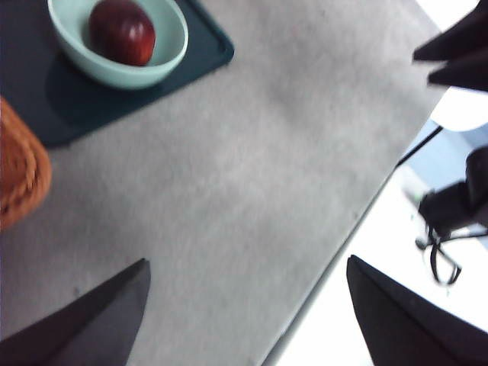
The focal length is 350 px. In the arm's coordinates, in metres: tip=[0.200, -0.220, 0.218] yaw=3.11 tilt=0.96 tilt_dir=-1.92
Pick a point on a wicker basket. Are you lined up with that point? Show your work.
Wicker basket: at (26, 165)
Going straight down, the gripper lands at: (150, 335)
Error right in the image ≈ -0.107 m
Error up in the image ≈ 0.090 m
Image right, in the arm's axes = (cos(yaw), sin(yaw)) = (cos(3.11), sin(3.11)) = (-1.000, 0.032)
Image up, in the arm's axes = (-sin(yaw), cos(yaw)) = (-0.032, -1.000)
Move = error right · image right + error up · image up = -0.107 · (-1.000, 0.032) + 0.090 · (-0.032, -1.000) = (0.104, -0.093) m
New position = tip + move = (0.200, -0.220) + (0.104, -0.093) = (0.304, -0.313) m
Distance to move = √(0.104² + (-0.093)²) = 0.140 m
Lined up (within 0.02 m)? 0.140 ≥ 0.02, so no
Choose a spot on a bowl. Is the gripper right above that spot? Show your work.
Bowl: at (70, 14)
Going straight down, the gripper lands at: (150, 335)
Error right in the image ≈ -0.125 m
Error up in the image ≈ 0.278 m
Image right, in the arm's axes = (cos(yaw), sin(yaw)) = (cos(3.11), sin(3.11)) = (-1.000, 0.032)
Image up, in the arm's axes = (-sin(yaw), cos(yaw)) = (-0.032, -1.000)
Move = error right · image right + error up · image up = -0.125 · (-1.000, 0.032) + 0.278 · (-0.032, -1.000) = (0.116, -0.282) m
New position = tip + move = (0.200, -0.220) + (0.116, -0.282) = (0.316, -0.502) m
Distance to move = √(0.116² + (-0.282)²) = 0.305 m
Lined up (within 0.02 m)? 0.305 ≥ 0.02, so no
